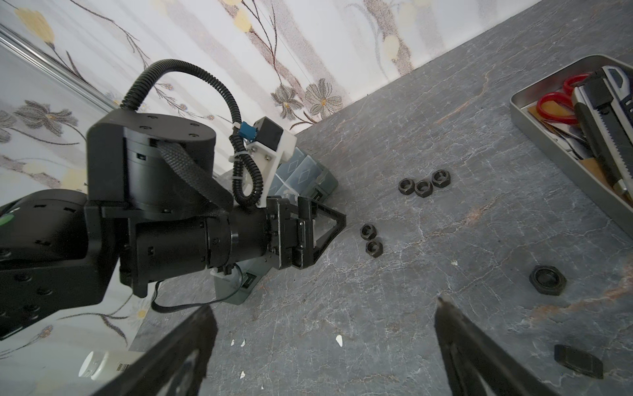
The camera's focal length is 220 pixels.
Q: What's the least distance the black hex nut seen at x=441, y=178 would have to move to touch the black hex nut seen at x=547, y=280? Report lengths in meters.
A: 0.123
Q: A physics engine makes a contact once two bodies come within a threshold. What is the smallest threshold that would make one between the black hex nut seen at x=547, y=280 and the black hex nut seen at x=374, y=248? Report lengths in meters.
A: 0.147
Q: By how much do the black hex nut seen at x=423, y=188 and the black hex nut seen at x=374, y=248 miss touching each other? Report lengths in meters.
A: 0.081
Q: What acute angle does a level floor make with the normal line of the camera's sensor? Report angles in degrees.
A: 38
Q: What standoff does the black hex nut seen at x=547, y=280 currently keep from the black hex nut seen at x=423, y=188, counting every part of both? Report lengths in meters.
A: 0.128
